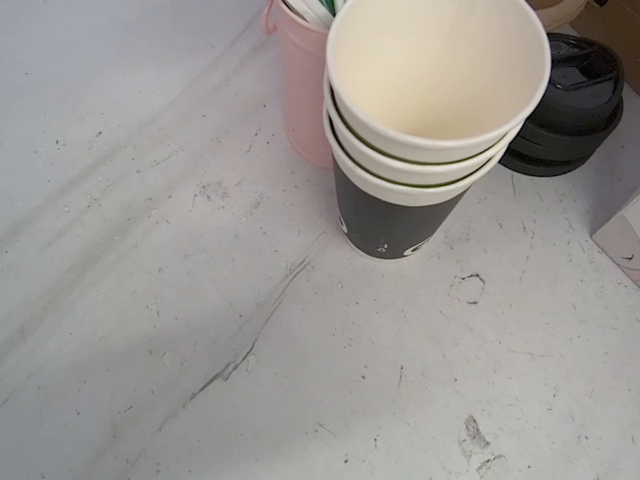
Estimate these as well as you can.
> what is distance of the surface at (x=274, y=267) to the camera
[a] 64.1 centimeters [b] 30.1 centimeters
[b] 30.1 centimeters
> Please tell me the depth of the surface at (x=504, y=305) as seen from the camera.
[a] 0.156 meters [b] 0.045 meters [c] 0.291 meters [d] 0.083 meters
[c] 0.291 meters
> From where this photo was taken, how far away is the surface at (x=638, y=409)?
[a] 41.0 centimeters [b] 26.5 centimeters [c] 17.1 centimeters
[b] 26.5 centimeters
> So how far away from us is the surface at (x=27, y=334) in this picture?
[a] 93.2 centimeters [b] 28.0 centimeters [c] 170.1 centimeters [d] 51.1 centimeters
[b] 28.0 centimeters
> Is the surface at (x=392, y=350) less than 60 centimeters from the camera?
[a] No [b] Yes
[b] Yes
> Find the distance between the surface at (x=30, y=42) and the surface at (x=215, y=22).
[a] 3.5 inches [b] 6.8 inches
[b] 6.8 inches
